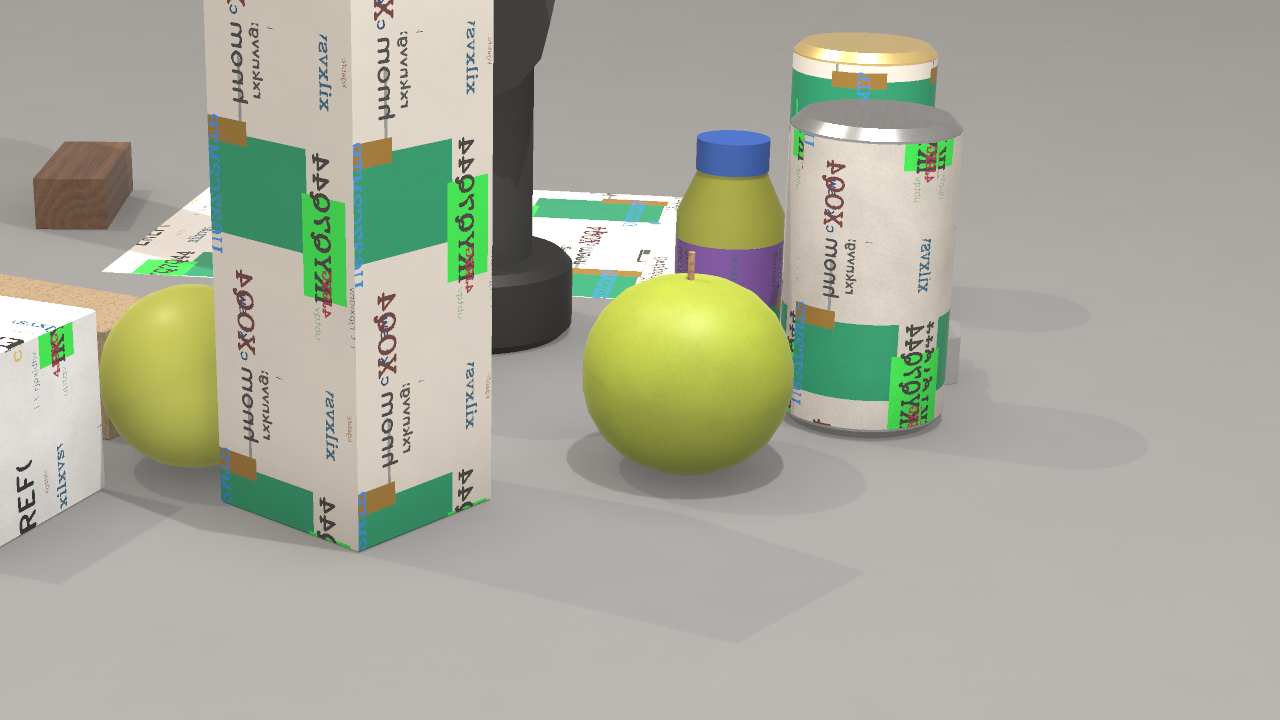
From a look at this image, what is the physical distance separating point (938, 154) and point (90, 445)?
1.070 ft

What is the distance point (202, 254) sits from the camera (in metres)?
1.064

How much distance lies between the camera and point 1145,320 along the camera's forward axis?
0.999 m

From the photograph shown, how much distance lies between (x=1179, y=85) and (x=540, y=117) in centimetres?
49.7

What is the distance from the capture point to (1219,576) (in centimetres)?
71.4

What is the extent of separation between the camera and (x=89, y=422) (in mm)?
748

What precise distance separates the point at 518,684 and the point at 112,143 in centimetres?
64.3

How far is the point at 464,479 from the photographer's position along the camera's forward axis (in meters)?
0.748

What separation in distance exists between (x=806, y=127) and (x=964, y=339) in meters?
0.190

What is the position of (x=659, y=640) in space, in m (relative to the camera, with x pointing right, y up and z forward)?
(0.006, -0.086, 0.656)

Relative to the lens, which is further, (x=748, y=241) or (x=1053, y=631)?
(x=748, y=241)

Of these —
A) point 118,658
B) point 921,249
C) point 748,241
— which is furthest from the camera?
point 748,241

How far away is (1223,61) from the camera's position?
1690 mm

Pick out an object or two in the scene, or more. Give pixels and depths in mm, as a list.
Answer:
- can [870, 264]: 809 mm
- ball [165, 377]: 747 mm

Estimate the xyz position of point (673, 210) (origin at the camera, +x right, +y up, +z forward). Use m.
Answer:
(0.018, 0.082, 1.176)

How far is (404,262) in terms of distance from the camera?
70.1cm

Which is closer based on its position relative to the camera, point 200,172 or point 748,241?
point 748,241

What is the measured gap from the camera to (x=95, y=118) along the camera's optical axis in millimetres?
1370
